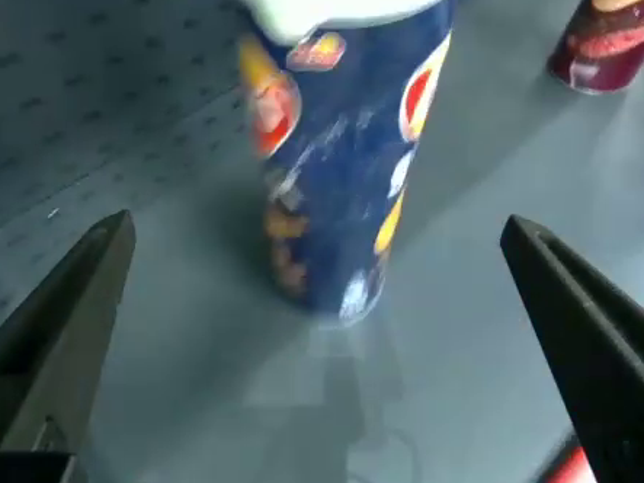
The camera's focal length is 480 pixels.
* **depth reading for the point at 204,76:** 32.0 centimetres
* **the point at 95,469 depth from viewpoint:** 24.4 centimetres
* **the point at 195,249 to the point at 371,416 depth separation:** 6.0 centimetres
